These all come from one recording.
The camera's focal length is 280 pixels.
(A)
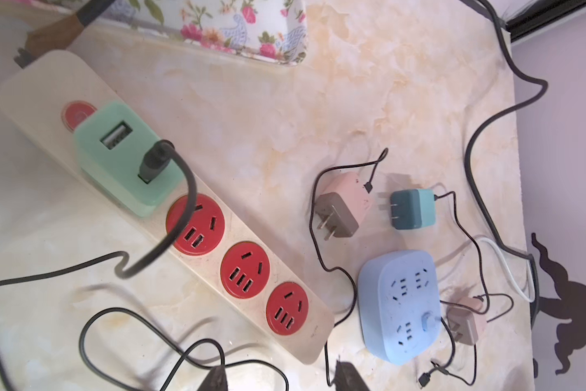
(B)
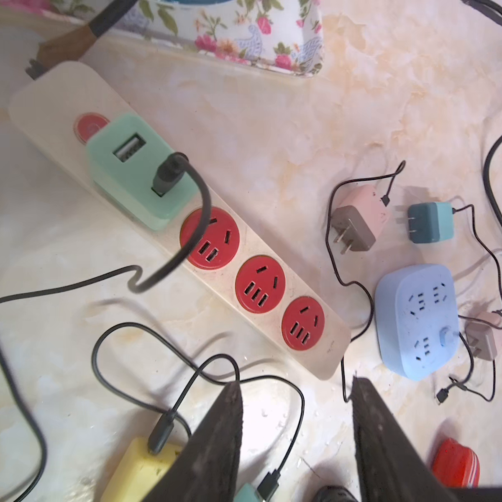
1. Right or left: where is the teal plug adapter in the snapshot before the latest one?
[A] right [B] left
B
